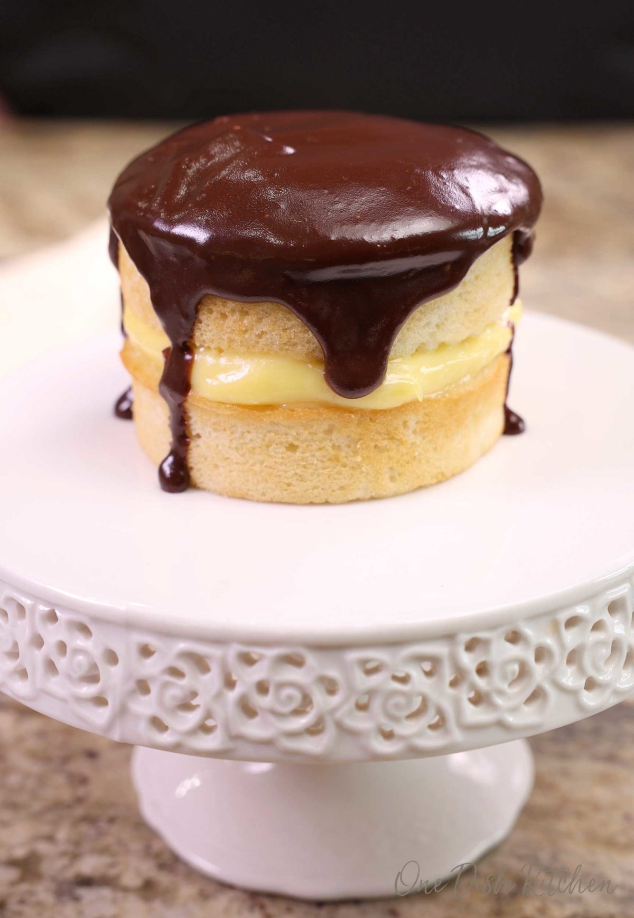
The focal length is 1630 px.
Prompt: How wide do my fingers need to spread to hold the mini boston cream pie (inches)? No need to be exact. Leave out the unit.
Response: 4

Prompt: How far into the scene is the mini boston cream pie, counting from the camera (inches)? No need to be exact. Leave out the unit.
Response: 15

Prompt: Okay, and how long is the chocolate ganache glaze (inches)? No need to be exact. Leave out the unit.
Response: 4

Prompt: Compute the real length of the golden cake crust at (300,339). Report lengths in inches. No need to be exact. Leave out the unit.
Response: 4

Prompt: Which one is deeper in the image, the cake stand pedestal base or the golden cake crust at (300,339)?
Response: cake stand pedestal base

Prompt: please estimate depth for the chocolate ganache glaze
Report lengths in inches. No need to be exact. Leave out the unit.
Response: 15

Prompt: What would the yellow pastry cream filling measure tip to tip (inches)? No need to be exact. Leave out the unit.
Response: 4

